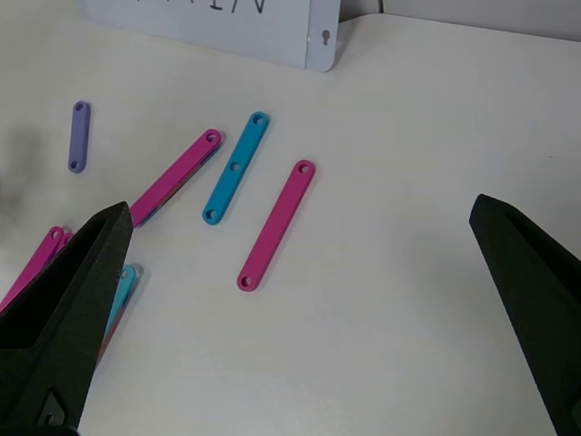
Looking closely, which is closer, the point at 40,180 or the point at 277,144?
the point at 277,144

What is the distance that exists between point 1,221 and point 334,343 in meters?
0.405

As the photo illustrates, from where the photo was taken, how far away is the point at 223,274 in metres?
0.399

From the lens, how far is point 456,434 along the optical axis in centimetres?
31.6

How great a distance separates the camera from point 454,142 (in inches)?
15.00

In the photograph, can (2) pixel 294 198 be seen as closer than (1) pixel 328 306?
No

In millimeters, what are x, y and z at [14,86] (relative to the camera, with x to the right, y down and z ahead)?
(-353, -169, 551)

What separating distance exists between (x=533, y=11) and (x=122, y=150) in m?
0.403

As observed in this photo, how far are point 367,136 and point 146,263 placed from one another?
24.1cm

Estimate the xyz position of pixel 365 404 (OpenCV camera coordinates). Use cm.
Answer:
(5.7, 14.3, 33.7)

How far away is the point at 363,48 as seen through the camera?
1.412 feet

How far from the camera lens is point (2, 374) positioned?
7.9 centimetres

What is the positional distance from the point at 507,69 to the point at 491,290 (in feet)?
0.620

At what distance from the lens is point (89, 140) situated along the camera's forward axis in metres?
0.490

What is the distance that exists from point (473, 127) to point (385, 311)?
17.0cm

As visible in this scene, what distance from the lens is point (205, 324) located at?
0.389 m

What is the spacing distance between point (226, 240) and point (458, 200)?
0.203m

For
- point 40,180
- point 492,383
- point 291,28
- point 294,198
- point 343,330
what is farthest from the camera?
point 40,180

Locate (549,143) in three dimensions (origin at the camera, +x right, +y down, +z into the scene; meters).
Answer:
(0.204, -0.059, 0.361)

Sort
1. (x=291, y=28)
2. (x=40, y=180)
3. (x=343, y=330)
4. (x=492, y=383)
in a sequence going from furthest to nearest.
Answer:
(x=40, y=180) > (x=291, y=28) > (x=343, y=330) > (x=492, y=383)

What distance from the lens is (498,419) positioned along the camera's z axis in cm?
31.3

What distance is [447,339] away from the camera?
337 mm

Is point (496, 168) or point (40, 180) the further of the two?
point (40, 180)
